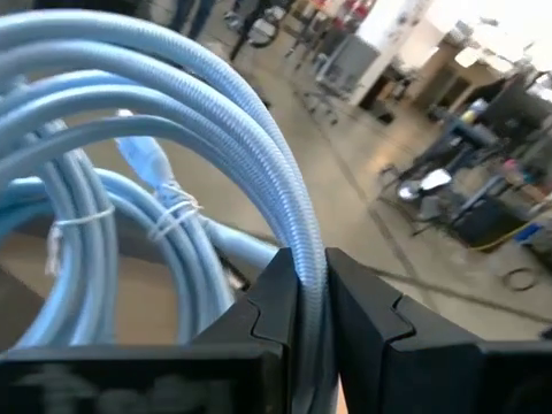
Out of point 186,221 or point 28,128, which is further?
point 186,221

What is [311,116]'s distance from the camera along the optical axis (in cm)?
390.2

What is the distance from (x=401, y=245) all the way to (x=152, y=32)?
283.4 centimetres

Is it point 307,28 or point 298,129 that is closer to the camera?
point 298,129

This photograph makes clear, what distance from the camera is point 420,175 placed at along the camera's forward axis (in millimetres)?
3676

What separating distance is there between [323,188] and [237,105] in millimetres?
2674

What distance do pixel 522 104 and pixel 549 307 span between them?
1.925 metres

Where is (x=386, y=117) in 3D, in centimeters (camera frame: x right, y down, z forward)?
(150.3, -120.6, 502.3)

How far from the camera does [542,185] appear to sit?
422.8 centimetres

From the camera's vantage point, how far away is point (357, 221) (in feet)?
8.642

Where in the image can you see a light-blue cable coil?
(143, 136)

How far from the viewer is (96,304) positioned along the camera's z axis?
13.4cm

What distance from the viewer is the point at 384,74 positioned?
496.2 cm

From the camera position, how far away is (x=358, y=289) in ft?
0.255

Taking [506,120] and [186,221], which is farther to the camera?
[506,120]

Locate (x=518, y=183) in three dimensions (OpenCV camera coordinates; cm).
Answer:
(242.5, -23.6, 367.5)

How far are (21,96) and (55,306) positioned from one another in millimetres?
70

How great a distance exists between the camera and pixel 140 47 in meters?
0.101
